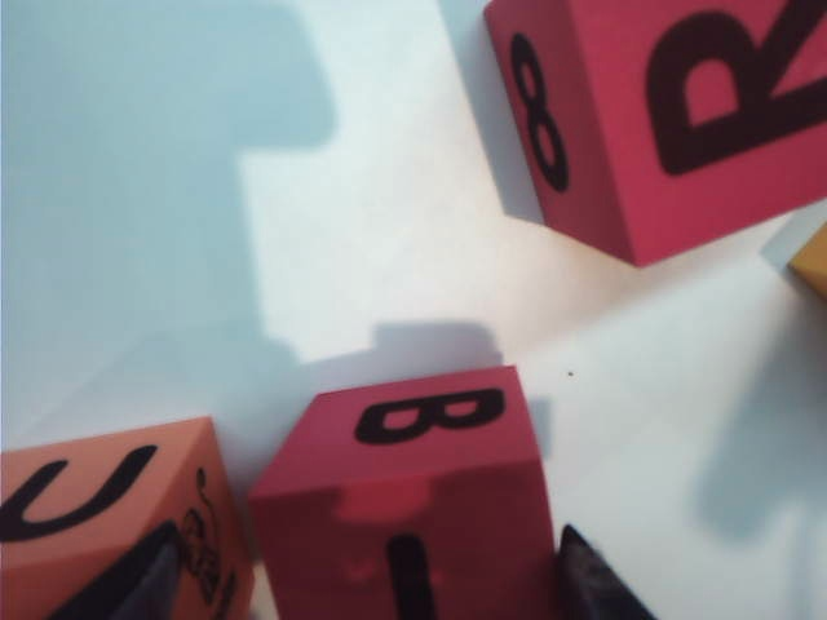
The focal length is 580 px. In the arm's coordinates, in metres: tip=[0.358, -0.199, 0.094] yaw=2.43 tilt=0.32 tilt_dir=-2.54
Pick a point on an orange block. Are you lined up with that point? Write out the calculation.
Orange block: pixel (93, 506)
Spot straight below the gripper: (367, 546)
Error right in the image: about -0.053 m
Error up in the image: about -0.005 m (as if seen from straight overhead; perspective puts the point's pixel above the landing spot)
Image right, in the arm's axes = (cos(yaw), sin(yaw)) = (cos(2.43), sin(2.43)) = (-0.757, 0.653)
Image up, in the arm's axes = (-sin(yaw), cos(yaw)) = (-0.653, -0.757)
Move = error right * image right + error up * image up = -0.053 * (-0.757, 0.653) + (-0.005) * (-0.653, -0.757) = (0.043, -0.031) m
New position = tip + move = (0.358, -0.199) + (0.043, -0.031) = (0.401, -0.230) m
Distance to move = sqrt(0.043^2 + (-0.031)^2) = 0.053 m
Lined up (within 0.02 m)? 0.053 >= 0.02, so no
